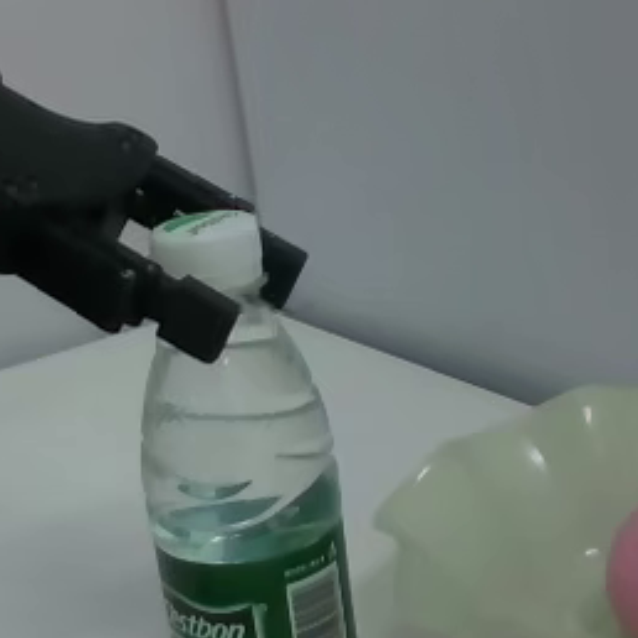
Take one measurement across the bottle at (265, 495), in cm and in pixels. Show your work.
Physical span ~ 5.7 cm
Opposite edges: (150, 511), (336, 486)
Span in the image = sqrt((336 - 150)**2 + (511 - 486)**2) = 188 px
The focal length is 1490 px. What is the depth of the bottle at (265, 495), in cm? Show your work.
Distance = focal length * physical span / span in the image = 1490 * 5.7 / 188 = 45.2 cm
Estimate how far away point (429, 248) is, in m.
0.802
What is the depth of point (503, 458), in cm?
56.3
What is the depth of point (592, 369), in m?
0.711
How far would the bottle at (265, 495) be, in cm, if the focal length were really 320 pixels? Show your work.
Distance = focal length * physical span / span in the image = 320 * 5.7 / 188 = 9.7 cm
